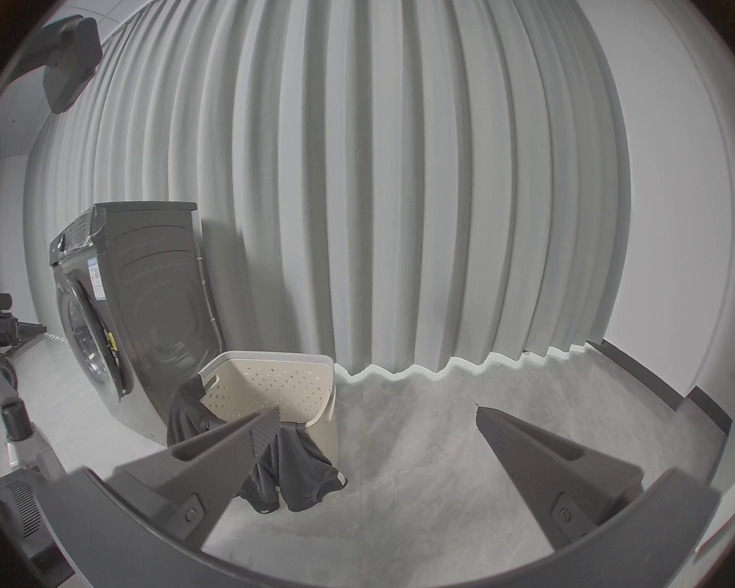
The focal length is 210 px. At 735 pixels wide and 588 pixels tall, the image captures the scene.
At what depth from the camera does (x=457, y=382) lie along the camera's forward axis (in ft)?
3.044

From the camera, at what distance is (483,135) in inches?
27.70

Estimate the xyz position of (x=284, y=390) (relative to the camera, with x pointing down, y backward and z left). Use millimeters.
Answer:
(304, -623, 266)

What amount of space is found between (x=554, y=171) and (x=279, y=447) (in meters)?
1.411

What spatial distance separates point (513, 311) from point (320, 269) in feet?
3.063

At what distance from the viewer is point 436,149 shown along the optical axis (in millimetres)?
726

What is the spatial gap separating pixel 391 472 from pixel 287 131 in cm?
126.7

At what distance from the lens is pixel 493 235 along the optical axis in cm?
81.0

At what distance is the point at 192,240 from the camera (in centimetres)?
65.3

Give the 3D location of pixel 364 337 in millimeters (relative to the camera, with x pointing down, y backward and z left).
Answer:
(199, -961, 14)

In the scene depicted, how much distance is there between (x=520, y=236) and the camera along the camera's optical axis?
825 millimetres

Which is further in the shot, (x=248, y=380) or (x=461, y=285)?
(x=461, y=285)

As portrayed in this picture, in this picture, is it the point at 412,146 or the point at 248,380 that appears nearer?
the point at 248,380

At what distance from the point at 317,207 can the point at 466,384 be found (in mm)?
1016

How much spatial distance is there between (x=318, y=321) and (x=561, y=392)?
3.965ft

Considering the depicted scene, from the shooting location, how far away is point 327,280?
35.94 inches

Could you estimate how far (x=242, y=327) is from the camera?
0.942 meters

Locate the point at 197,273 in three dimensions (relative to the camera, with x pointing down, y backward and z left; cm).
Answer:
(-8.1, -68.7, 64.1)

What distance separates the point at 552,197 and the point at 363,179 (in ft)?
2.854

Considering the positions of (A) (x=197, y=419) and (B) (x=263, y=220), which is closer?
(A) (x=197, y=419)

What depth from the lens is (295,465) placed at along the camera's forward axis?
343 millimetres

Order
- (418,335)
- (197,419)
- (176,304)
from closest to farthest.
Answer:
(197,419), (176,304), (418,335)

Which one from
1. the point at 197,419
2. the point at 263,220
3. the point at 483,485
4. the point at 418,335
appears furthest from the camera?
the point at 418,335
